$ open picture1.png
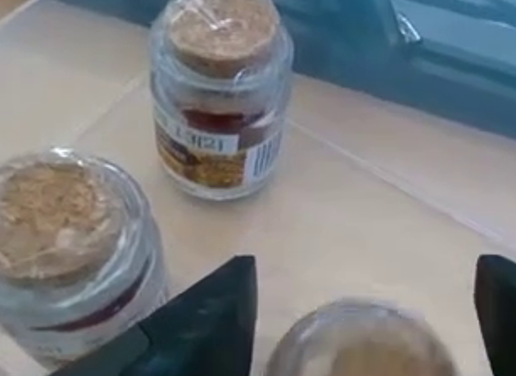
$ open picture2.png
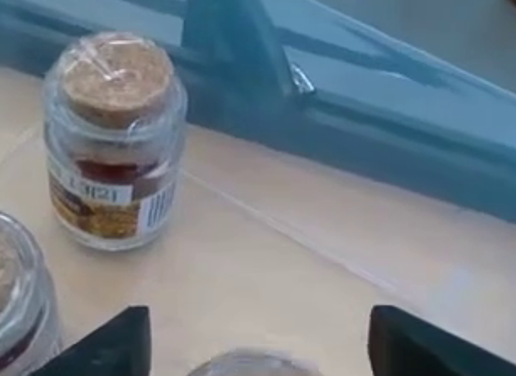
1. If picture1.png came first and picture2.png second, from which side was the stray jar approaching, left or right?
right
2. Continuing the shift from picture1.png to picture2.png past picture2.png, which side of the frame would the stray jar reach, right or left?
left
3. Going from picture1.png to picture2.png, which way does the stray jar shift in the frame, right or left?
left
